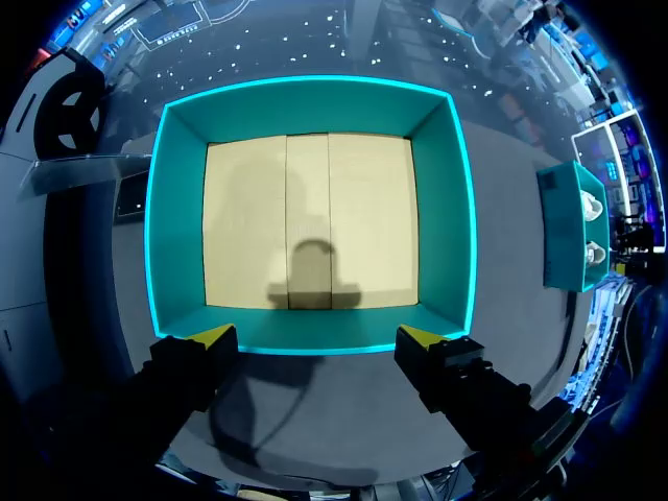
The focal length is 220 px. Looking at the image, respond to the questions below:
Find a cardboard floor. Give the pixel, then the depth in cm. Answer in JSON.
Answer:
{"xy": [307, 218], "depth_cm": 33.1}

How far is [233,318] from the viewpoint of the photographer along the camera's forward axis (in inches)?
10.77

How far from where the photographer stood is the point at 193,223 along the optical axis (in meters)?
0.299

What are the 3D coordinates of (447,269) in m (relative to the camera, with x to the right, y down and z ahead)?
(0.156, 0.026, 0.255)

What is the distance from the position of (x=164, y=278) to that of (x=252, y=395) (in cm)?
27.4

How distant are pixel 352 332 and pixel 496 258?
0.340m

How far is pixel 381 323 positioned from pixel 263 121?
325mm

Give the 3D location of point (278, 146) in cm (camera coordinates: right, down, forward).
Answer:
(-7.8, -16.7, 32.4)

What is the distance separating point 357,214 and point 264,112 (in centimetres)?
20.5

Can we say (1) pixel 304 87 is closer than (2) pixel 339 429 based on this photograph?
Yes

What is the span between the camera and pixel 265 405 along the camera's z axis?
1.108ft

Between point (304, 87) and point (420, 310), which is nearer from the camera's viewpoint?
point (304, 87)

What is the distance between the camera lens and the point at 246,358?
0.335 m

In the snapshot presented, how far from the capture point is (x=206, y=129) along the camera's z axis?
0.270 metres

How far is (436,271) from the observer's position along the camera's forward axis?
28.3cm

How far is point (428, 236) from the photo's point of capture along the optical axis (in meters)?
0.307

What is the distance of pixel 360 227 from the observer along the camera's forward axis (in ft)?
1.098

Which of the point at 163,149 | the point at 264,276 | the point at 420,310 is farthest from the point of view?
the point at 264,276
